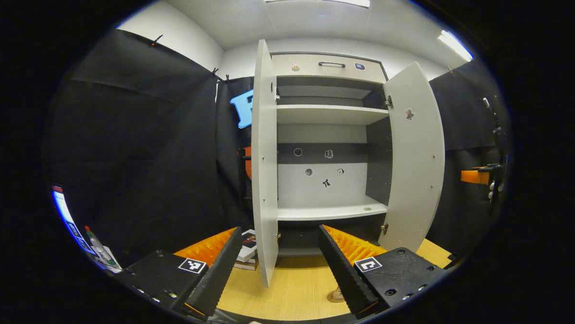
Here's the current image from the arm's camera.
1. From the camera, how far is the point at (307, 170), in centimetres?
76 cm.
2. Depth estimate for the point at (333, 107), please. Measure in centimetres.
50 cm.
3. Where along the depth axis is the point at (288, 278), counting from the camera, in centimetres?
51 cm.
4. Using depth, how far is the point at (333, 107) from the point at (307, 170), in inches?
15 in.
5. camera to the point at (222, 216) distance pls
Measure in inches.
42 in.
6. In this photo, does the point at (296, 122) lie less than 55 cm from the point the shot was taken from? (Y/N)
N.
